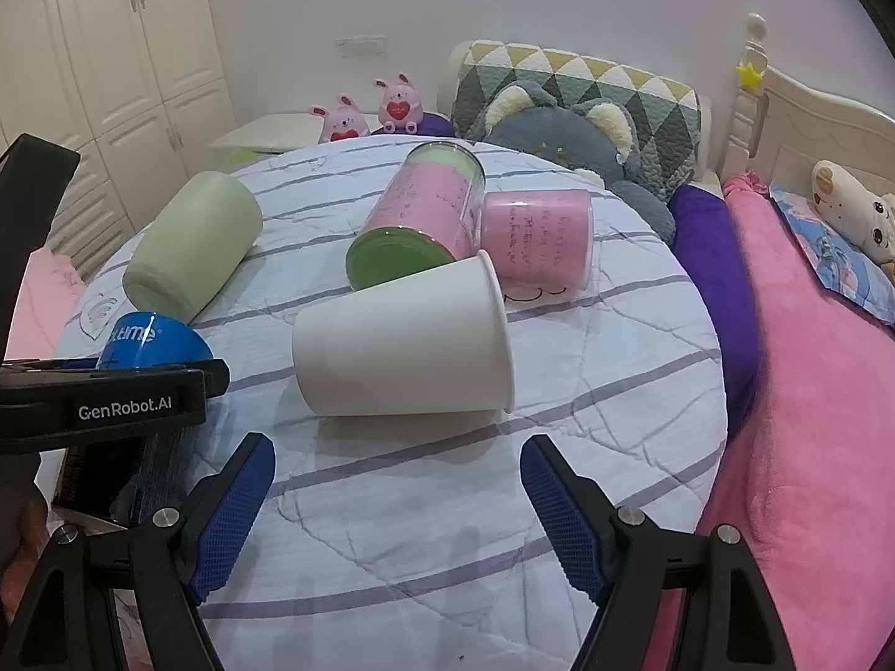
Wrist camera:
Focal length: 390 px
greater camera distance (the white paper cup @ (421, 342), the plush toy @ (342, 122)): the plush toy
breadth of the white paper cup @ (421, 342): 0.055 meters
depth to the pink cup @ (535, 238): 0.207 meters
